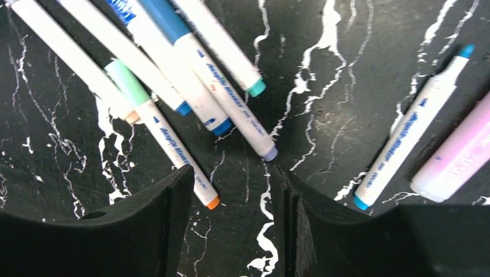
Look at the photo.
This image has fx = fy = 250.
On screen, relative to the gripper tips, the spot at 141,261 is lower.
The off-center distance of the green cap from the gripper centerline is 6.3 centimetres to the left.
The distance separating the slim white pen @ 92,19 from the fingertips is 12.0 centimetres.
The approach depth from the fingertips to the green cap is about 4.7 centimetres.
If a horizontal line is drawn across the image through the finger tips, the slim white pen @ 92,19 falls above it.
